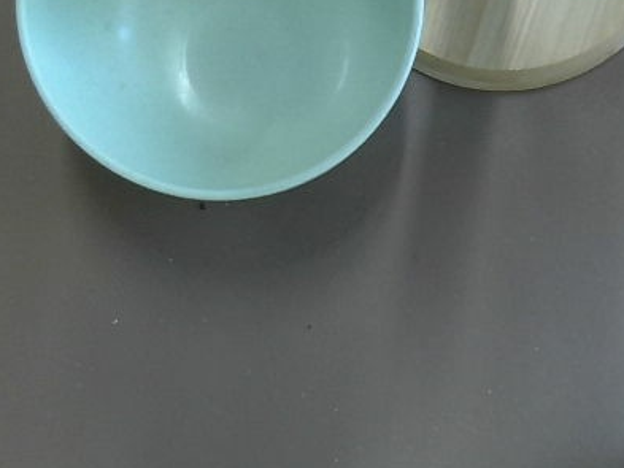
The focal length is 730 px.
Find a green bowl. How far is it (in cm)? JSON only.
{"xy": [219, 64], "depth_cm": 29.6}
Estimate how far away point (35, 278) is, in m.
0.300
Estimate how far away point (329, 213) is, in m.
0.301
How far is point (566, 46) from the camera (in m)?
0.294
